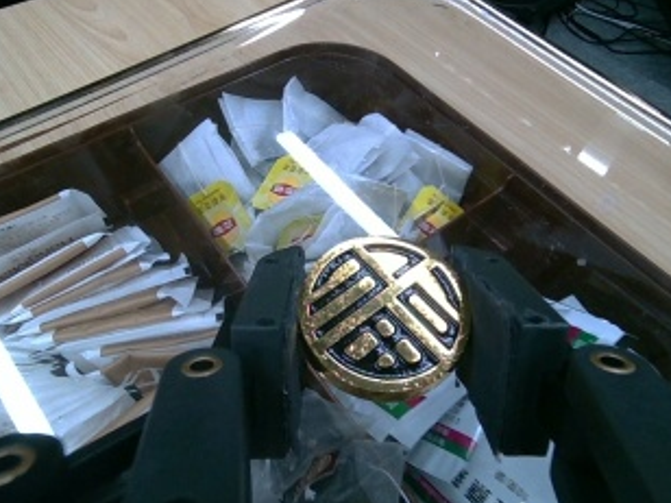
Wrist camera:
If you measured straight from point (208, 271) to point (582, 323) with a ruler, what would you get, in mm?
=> Point (208, 271) and point (582, 323) sit about 155 mm from each other.
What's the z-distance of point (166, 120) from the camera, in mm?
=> Point (166, 120) has a depth from the camera of 225 mm.
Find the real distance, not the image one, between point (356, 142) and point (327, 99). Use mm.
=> The distance separating point (356, 142) and point (327, 99) is roughly 59 mm.
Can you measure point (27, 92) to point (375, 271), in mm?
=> Measured point to point, point (27, 92) and point (375, 271) are 319 mm apart.
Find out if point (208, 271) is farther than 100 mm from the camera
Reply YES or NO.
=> YES
